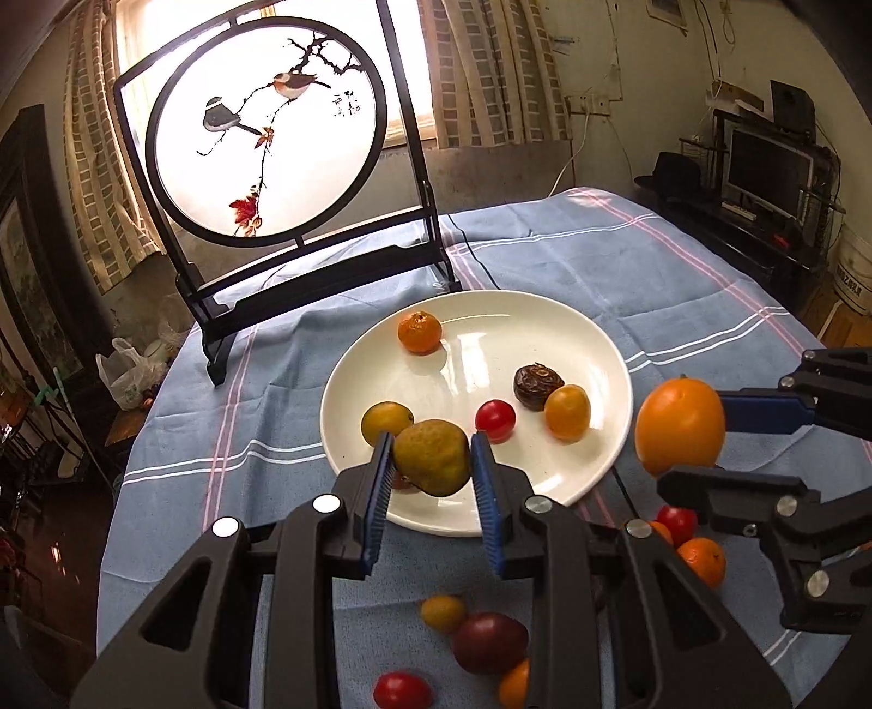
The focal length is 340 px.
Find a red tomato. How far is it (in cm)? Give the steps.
Location: (495, 417)
Endpoints: (481, 405), (511, 433)
Size in the image = √((511 − 481)² + (433 − 405)²) = 41 px
Physical size ≈ 3.0 cm
Distance from the camera = focal length × physical size / size in the image = 340 × 3.0 / 41 = 24.9 cm
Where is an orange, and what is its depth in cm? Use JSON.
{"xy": [679, 424], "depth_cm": 8.6}
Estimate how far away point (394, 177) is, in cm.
97.0
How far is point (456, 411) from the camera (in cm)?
27.9
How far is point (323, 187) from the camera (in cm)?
35.3
